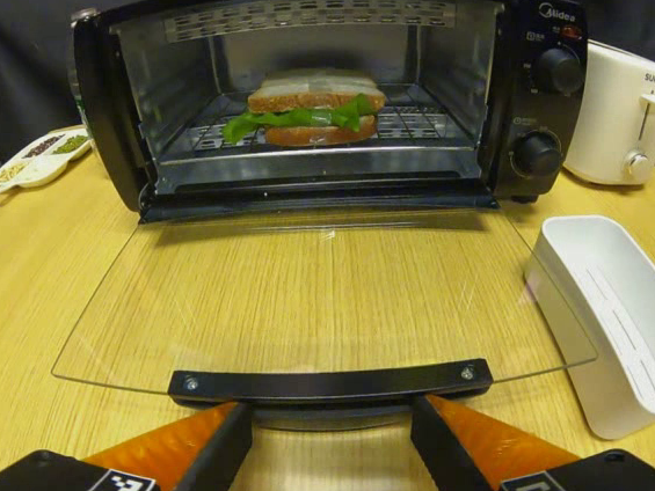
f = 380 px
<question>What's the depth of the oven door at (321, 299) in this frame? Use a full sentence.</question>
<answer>In camera coordinates, the oven door at (321, 299) has a depth of 218 mm.</answer>
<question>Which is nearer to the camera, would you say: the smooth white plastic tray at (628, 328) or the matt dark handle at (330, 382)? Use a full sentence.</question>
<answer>Checking the smooth white plastic tray at (628, 328) against the matt dark handle at (330, 382), the one with less depth is the matt dark handle.</answer>
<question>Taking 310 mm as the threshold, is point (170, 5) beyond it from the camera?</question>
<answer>no</answer>
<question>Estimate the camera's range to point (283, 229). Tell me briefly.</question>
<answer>Point (283, 229) appears at a camera distance of 271 mm.</answer>
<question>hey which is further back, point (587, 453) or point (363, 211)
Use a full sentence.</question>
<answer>Checking point (587, 453) against point (363, 211), the farther from the camera turns out to be point (363, 211).</answer>
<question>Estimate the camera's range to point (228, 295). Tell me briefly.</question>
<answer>Point (228, 295) has a depth from the camera of 225 mm.</answer>
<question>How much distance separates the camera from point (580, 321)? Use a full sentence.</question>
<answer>The estimated depth of point (580, 321) from the camera is 150 mm.</answer>
